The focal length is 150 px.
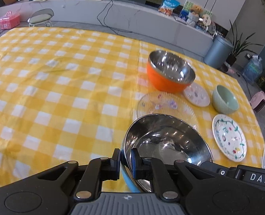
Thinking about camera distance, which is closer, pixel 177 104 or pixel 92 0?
pixel 177 104

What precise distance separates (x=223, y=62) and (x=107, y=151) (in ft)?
5.858

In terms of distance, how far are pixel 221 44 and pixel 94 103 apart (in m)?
1.624

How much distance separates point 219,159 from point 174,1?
5.837ft

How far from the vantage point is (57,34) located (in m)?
0.447

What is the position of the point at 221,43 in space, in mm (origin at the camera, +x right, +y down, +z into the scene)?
(983, -716, 1307)

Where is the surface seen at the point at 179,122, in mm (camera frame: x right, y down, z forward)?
(64, 19, 194)

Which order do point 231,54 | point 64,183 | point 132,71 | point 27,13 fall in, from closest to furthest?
1. point 64,183
2. point 132,71
3. point 27,13
4. point 231,54

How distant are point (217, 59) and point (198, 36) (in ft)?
1.141

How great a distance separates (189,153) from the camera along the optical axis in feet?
0.602

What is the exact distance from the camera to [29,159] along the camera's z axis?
18.8 cm

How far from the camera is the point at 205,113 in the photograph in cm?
36.7

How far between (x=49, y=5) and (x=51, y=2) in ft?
0.173

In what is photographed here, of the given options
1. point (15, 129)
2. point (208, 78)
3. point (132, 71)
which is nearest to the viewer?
point (15, 129)

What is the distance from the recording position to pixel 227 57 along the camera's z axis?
1.392 metres

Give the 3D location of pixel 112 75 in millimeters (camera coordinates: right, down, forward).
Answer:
(-50, -80, 361)

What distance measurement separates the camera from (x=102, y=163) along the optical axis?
97 mm

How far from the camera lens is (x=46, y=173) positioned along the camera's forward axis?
0.233 ft

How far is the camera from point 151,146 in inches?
7.02

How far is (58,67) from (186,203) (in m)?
0.387

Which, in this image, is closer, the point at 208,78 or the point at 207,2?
the point at 208,78

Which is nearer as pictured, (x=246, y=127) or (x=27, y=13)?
(x=246, y=127)

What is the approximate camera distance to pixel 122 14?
1.382 meters
